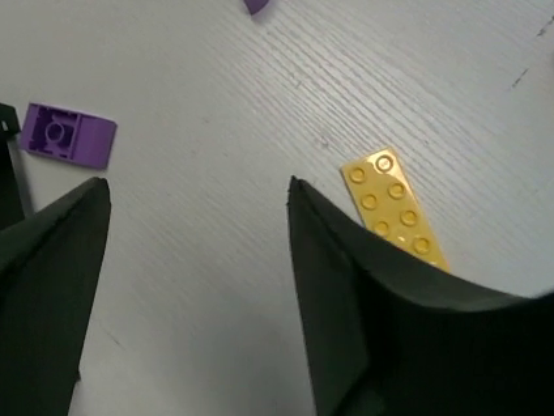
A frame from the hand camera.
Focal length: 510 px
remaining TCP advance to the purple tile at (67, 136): 0.124 m
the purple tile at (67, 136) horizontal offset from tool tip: left by 0.093 m
